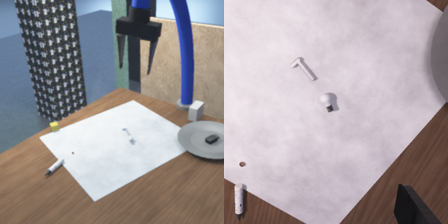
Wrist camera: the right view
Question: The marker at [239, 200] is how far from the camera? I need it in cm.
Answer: 44.7 cm

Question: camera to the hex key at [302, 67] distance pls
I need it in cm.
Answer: 35.9 cm

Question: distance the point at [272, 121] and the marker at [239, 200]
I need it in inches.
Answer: 7.9 in

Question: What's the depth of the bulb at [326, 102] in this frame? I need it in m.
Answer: 0.365 m

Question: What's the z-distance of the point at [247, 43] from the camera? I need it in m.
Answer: 0.358 m

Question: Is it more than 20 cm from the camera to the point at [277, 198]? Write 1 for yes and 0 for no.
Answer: 1

